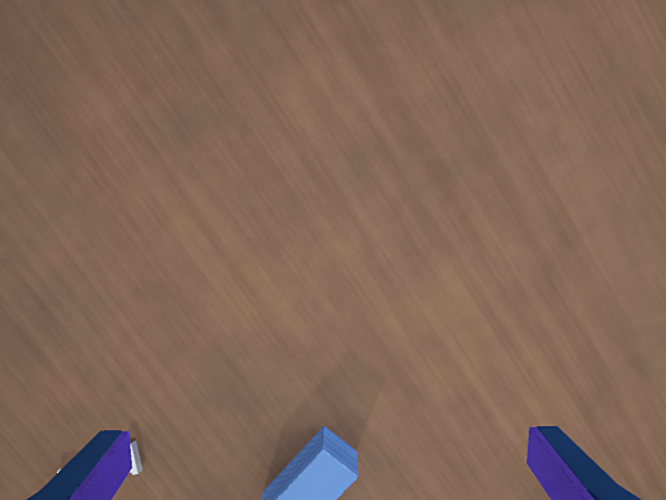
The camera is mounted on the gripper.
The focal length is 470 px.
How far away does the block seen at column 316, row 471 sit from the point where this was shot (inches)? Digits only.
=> 9.1
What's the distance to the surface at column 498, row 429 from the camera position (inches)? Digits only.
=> 9.9
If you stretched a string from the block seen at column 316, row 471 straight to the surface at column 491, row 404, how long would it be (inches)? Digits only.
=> 3.9
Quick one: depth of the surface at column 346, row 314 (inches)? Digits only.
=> 9.4
